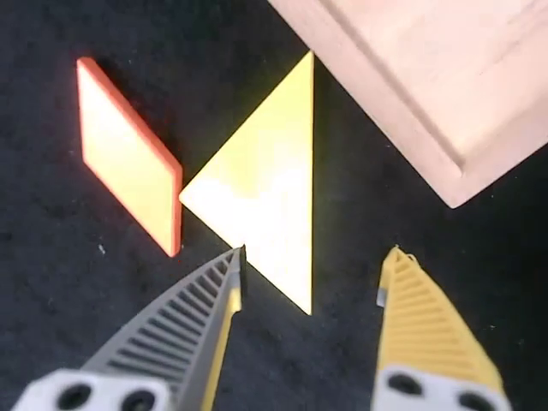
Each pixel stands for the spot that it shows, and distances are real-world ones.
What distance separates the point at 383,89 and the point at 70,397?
117 mm

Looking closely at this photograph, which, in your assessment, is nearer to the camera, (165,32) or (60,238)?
(165,32)

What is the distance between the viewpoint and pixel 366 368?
0.172 meters

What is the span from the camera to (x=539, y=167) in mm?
136

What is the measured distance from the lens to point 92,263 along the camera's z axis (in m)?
0.167

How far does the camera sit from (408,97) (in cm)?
13.0

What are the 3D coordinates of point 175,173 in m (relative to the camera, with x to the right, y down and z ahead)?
(-0.033, -0.010, 0.146)

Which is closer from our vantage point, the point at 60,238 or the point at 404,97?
the point at 404,97

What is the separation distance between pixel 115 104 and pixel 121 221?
4.7cm

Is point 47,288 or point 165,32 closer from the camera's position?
point 165,32

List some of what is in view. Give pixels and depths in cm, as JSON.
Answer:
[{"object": "tray", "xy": [412, 128], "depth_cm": 13.2}, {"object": "yellow triangle", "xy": [265, 192], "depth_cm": 14.6}, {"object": "parallelogram", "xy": [128, 153], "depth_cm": 14.6}]

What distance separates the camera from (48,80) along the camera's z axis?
0.142 meters

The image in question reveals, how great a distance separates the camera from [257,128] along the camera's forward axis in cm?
13.9

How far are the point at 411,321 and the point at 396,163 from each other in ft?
0.209

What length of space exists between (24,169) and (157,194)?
55 mm

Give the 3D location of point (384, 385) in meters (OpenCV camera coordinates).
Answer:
(0.022, 0.034, 0.072)

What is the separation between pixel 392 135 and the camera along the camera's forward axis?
0.442ft

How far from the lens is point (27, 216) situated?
6.39 inches
